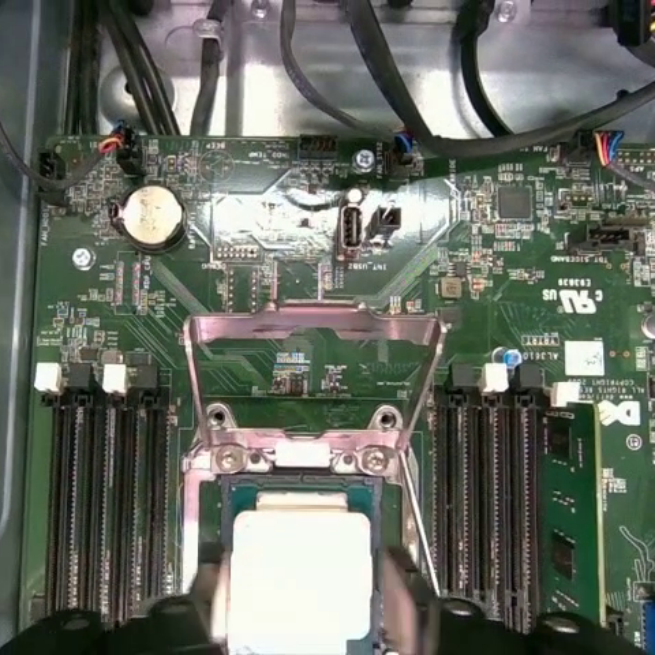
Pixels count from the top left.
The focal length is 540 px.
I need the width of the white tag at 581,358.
0.5 inches
